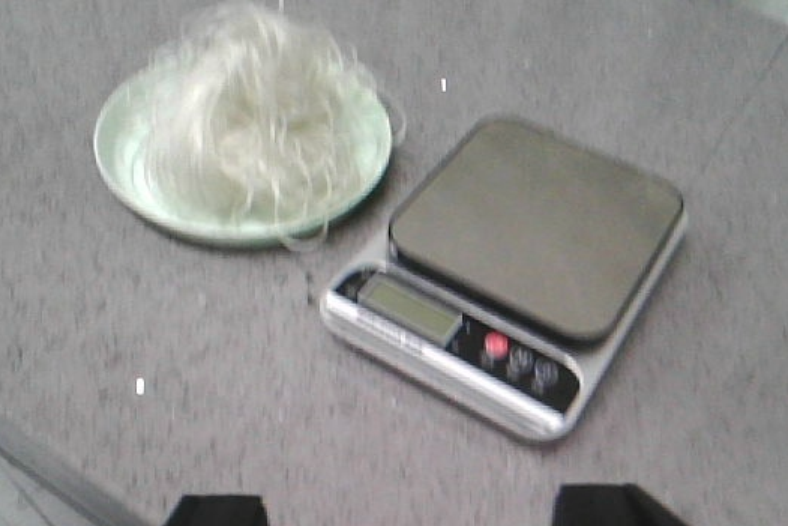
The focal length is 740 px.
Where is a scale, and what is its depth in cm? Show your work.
Position in the image: (506, 283)
Edge pixels: (403, 203), (626, 330)
Size in pixels = √((626 − 403)² + (330 − 203)²) = 257 px
Actual size ≈ 14.2 cm
Depth = focal length × actual size / size in pixels = 740 × 14.2 / 257 = 40.9 cm
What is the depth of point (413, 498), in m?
0.356
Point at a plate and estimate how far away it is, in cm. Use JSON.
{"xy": [122, 122], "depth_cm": 47.7}
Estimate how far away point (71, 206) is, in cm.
44.9
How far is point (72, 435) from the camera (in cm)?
36.1
